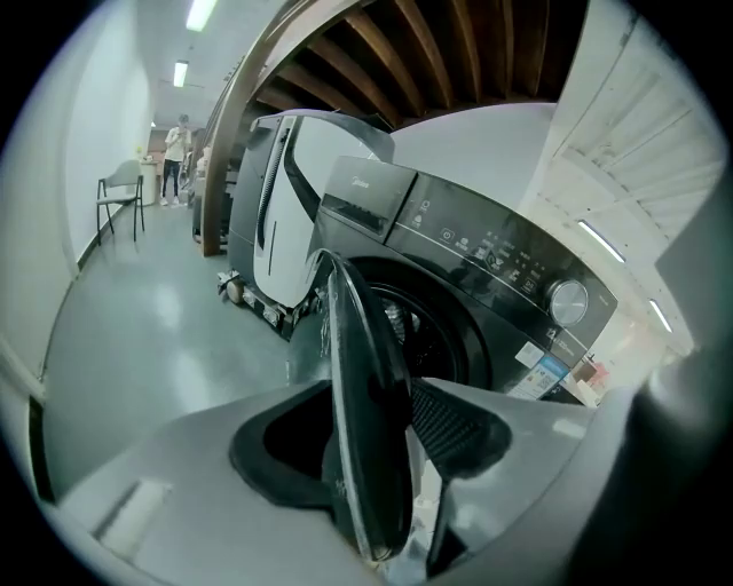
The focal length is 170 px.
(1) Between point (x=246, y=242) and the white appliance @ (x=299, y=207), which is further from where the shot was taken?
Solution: point (x=246, y=242)
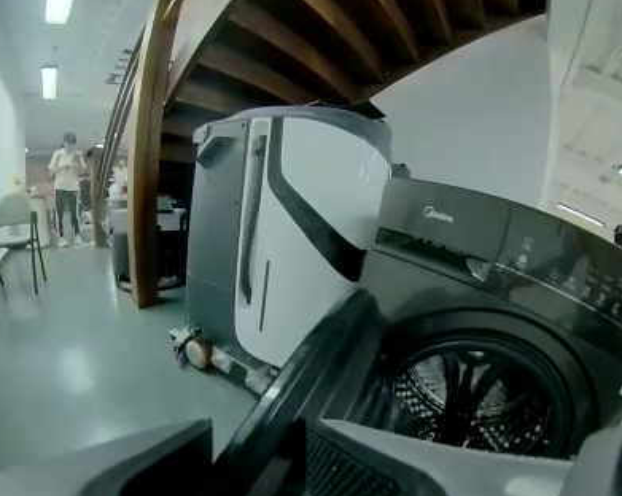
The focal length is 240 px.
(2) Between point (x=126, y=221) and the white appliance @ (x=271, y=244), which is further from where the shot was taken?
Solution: point (x=126, y=221)
